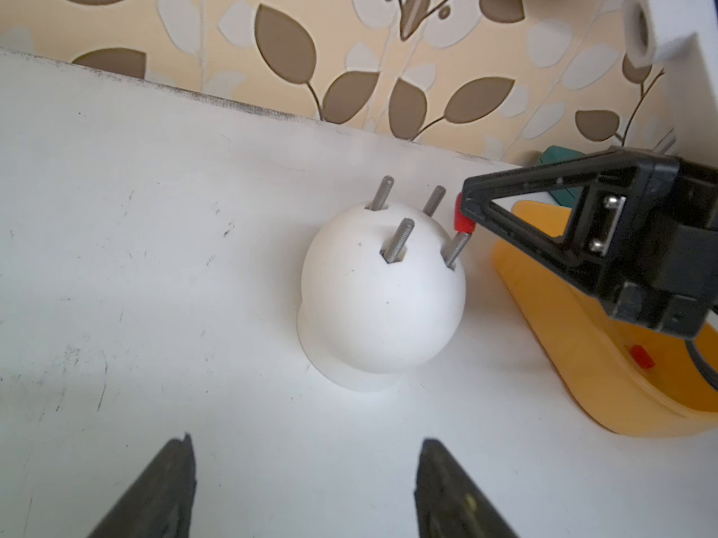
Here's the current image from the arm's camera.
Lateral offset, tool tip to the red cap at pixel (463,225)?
9.7 cm right
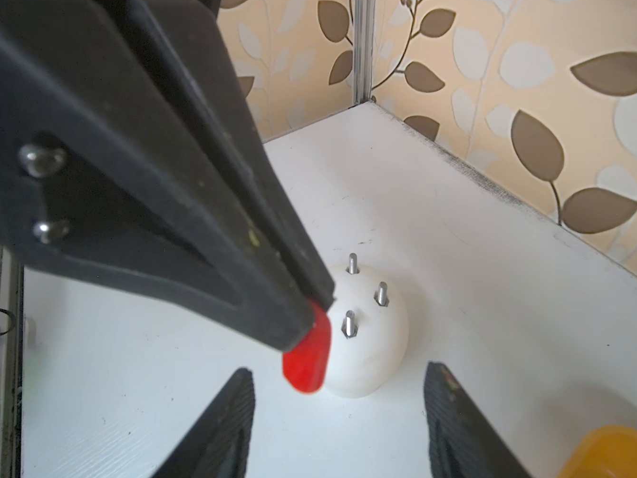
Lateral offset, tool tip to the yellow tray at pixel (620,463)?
25.8 cm right
